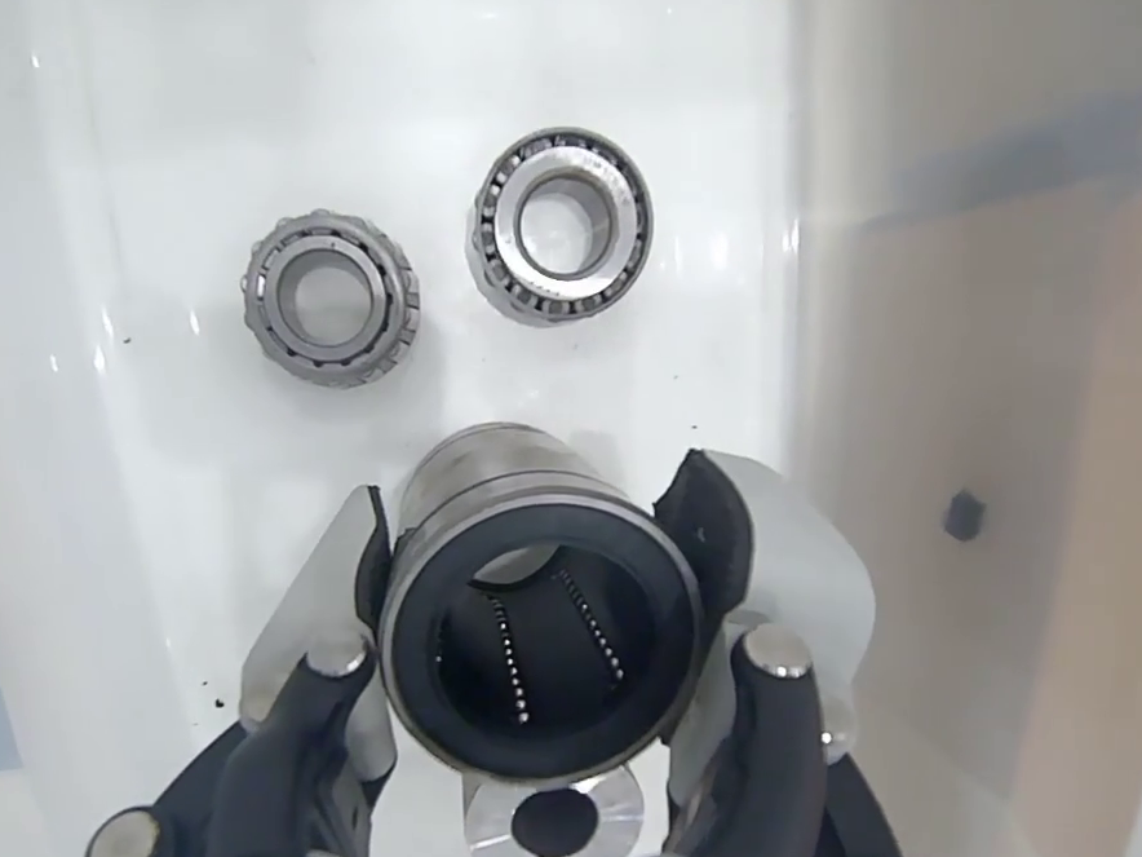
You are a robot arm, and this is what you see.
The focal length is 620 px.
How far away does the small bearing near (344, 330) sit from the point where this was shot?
It's about 5 inches away.
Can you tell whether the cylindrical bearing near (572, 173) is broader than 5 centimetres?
No
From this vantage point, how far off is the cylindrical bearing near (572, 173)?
Approximately 5 inches.
